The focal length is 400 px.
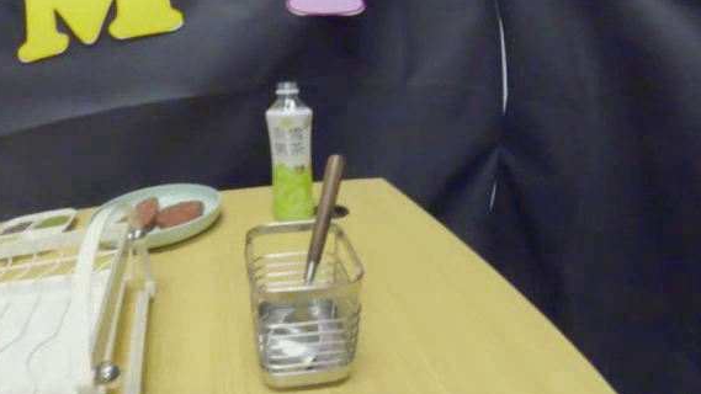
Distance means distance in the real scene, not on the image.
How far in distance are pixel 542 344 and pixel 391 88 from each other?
2.244 feet

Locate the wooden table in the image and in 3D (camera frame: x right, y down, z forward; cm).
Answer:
(446, 337), at (8.8, 13.2, 31.5)

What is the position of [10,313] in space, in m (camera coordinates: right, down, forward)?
(-0.340, 0.119, 0.275)

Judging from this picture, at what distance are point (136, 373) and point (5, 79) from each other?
0.744 meters

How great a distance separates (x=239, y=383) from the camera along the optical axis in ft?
0.816

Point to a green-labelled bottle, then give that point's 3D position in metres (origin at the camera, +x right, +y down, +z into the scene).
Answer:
(290,150), at (-0.075, -0.069, 0.508)

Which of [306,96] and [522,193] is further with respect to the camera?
[522,193]

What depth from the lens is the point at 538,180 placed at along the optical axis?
2.746 ft

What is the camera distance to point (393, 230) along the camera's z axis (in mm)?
546

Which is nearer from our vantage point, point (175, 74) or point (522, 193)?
point (175, 74)

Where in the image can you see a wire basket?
(306, 319)

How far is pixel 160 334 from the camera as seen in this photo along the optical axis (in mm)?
294

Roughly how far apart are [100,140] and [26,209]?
0.240m

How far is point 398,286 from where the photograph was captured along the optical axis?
39.5 cm

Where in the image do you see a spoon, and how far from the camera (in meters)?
[320,217], 0.287 meters

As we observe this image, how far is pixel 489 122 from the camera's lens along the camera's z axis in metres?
0.949

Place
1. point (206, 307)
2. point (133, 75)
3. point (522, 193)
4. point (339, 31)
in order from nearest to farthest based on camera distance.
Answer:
point (206, 307)
point (133, 75)
point (339, 31)
point (522, 193)

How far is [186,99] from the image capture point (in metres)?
0.702

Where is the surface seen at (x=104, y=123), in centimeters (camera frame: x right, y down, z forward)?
(-45.6, -18.8, 65.2)

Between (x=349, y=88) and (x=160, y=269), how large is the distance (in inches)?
22.87

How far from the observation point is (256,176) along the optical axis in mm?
795
